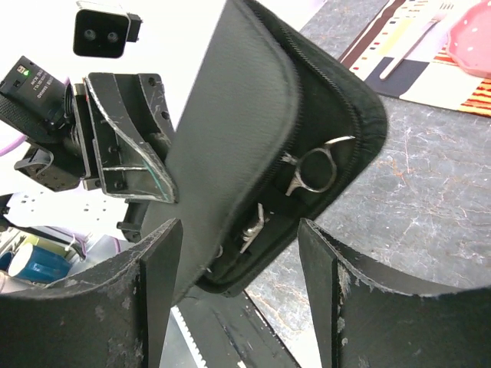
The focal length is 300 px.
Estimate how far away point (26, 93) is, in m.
0.267
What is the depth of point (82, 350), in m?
0.062
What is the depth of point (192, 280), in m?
0.197
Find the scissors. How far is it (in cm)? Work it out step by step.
Pixel: (297, 182)
Opposite edges: (314, 148), (327, 189)
Size in the image = sqrt((327 - 314)^2 + (189 - 148)^2) = 43 px
True size ≈ 2.2 cm
Depth = focal length * true size / size in the image = 300 * 2.2 / 43 = 15.3 cm
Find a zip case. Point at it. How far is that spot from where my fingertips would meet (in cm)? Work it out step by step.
Where the fingertips would meet: pixel (240, 226), depth ≈ 14.9 cm
Zip case: pixel (280, 128), depth ≈ 11.6 cm
Forward = object depth - fingertip depth = 11.6 - 14.9 = -3.3 cm
Right of the fingertips ≈ 1.6 cm
Down from the fingertips ≈ -4.2 cm
Straight-line distance = sqrt(forward^2 + right^2 + down^2) = sqrt((-3.3)^2 + 1.6^2 + (-4.2)^2) = 5.6 cm
